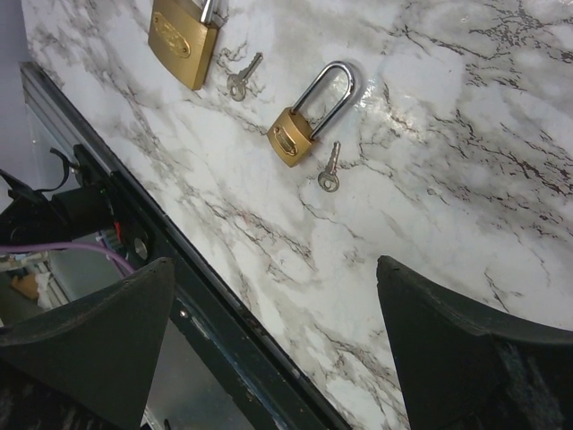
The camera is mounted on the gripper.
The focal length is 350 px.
Prompt: Now determine: the spot at (x=460, y=130) or the spot at (x=30, y=199), which is farther from the camera?
Response: spot at (x=30, y=199)

Prompt: Now determine: the spot at (x=170, y=22) or the spot at (x=19, y=173), which is farther from the camera?
Response: spot at (x=19, y=173)

Prompt: Now determine: the spot at (x=303, y=288) or the spot at (x=527, y=82), which is farther from the camera?
Response: spot at (x=303, y=288)

Prompt: Give me the depth of the spot at (x=207, y=139). Give it in cm. Digits only.
Response: 30.1

Prompt: how far apart the spot at (x=30, y=199) and the spot at (x=170, y=22)
Give it in cm. Digits only.
Response: 27.0

Prompt: Distance from the spot at (x=19, y=173) to the spot at (x=460, y=130), in cm? Digits only.
Response: 78.3

